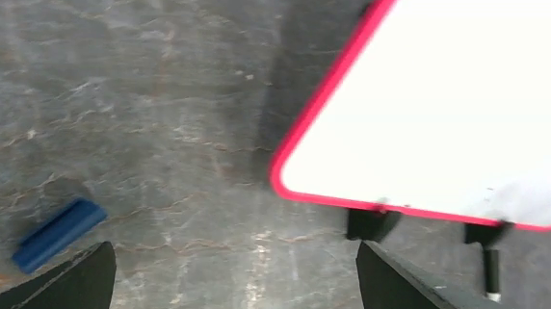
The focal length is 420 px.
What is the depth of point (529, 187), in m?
0.317
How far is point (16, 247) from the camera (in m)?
0.180
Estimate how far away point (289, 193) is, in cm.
23.2
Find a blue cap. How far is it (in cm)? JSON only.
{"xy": [58, 235], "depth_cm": 18.1}
